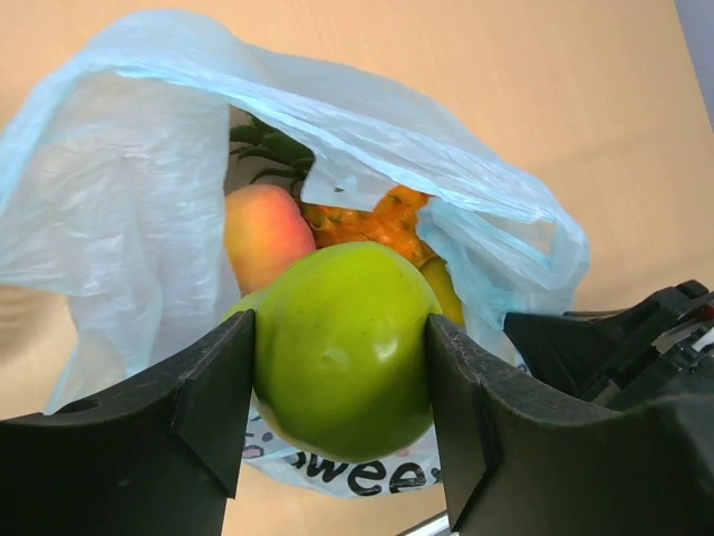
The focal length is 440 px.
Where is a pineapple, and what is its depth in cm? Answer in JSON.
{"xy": [391, 223], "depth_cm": 28.5}
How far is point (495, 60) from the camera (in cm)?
43.9
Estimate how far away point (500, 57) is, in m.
0.44
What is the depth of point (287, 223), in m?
0.29
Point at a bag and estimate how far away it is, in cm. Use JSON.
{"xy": [115, 147], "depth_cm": 17.7}
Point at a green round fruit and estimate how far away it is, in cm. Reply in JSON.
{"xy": [340, 388], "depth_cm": 11.9}
